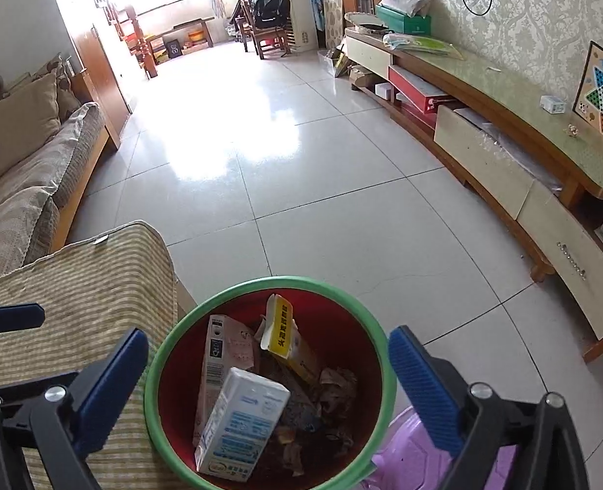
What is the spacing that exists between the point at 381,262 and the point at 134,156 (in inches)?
58.35

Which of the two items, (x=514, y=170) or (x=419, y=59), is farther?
(x=419, y=59)

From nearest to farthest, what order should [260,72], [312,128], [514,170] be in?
[514,170] < [312,128] < [260,72]

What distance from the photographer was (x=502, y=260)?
2.661 ft

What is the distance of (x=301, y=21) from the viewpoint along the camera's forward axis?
2.31 metres

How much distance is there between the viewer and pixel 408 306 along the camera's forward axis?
30.19 inches

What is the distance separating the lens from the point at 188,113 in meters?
1.79

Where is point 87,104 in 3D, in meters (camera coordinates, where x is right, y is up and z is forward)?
(-1.170, 0.796, 1.229)

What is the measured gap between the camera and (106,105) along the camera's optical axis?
1569 millimetres

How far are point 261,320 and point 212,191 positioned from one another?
2.983 feet

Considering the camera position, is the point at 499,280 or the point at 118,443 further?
the point at 499,280

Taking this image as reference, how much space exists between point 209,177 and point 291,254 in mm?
584

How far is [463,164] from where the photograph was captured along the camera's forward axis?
974mm

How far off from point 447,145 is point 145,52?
3.43m

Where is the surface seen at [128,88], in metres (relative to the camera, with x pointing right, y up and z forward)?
(-1.522, 1.435, 2.118)

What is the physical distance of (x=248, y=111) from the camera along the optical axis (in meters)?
1.66

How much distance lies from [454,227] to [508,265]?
230 millimetres

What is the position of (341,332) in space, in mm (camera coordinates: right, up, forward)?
(47, -100, 335)

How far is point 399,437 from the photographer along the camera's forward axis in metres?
0.39

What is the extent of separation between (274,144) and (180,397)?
1.25 meters

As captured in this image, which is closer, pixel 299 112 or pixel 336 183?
pixel 336 183

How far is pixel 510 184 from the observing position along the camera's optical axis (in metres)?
0.77

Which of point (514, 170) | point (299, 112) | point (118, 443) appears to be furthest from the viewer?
point (299, 112)
